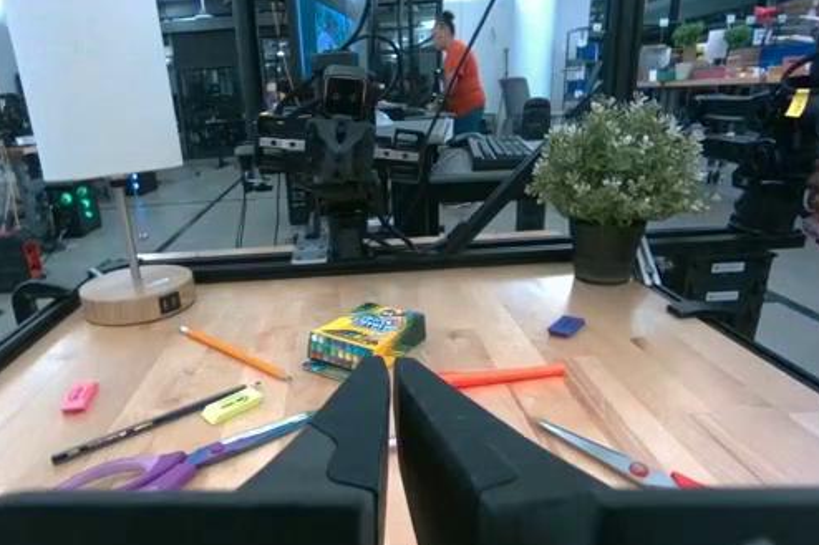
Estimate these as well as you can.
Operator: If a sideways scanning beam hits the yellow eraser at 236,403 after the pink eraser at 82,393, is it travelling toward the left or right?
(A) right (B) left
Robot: (A)
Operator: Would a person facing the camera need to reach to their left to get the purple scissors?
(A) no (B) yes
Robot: (A)
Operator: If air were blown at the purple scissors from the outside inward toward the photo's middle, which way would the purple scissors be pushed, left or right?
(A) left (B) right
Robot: (B)
